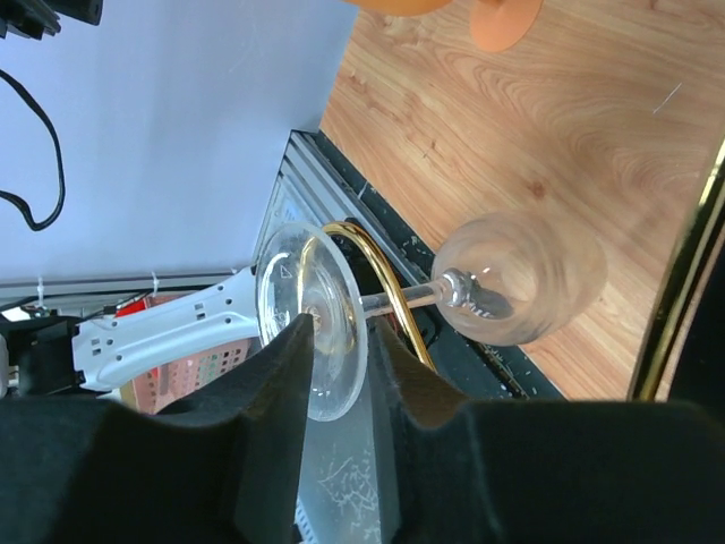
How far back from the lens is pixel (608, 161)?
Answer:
0.316 m
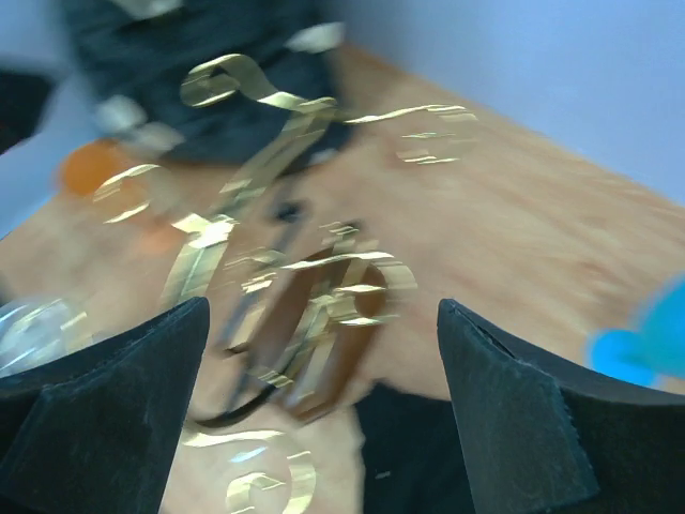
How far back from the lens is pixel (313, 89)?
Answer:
0.566 m
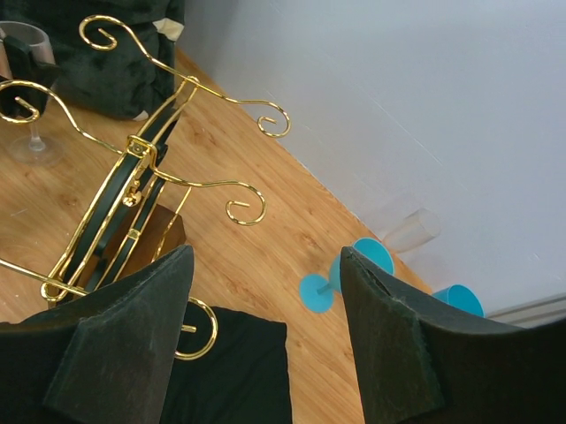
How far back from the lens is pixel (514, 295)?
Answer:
0.692 m
